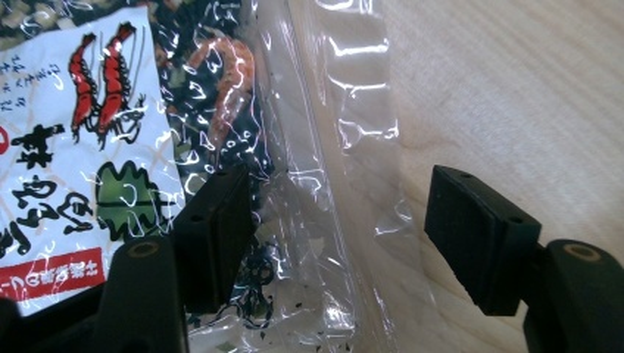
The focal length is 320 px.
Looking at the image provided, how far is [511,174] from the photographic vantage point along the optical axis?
0.11 metres

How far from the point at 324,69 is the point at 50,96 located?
0.327 ft

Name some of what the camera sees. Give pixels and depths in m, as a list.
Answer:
- bag (324, 147): 0.119 m

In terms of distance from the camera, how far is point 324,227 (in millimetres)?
118

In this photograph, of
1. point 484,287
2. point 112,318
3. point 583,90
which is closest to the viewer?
point 112,318

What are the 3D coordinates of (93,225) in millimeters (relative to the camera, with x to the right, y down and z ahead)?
(-78, 17, 113)

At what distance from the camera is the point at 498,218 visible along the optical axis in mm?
67

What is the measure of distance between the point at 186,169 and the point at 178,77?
3.3 cm

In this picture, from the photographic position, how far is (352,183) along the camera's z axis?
0.391 ft

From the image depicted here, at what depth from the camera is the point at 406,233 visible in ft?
0.39

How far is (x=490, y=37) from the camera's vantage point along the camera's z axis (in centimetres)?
11.1

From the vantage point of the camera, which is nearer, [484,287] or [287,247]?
[484,287]

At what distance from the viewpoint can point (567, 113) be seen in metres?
0.11

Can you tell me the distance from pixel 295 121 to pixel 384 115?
3.3cm

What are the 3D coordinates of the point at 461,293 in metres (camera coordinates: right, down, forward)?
(0.055, 0.042, 0.116)

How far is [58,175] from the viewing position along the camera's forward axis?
11.4cm

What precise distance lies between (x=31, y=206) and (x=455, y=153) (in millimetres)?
154

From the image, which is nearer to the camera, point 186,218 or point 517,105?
point 186,218
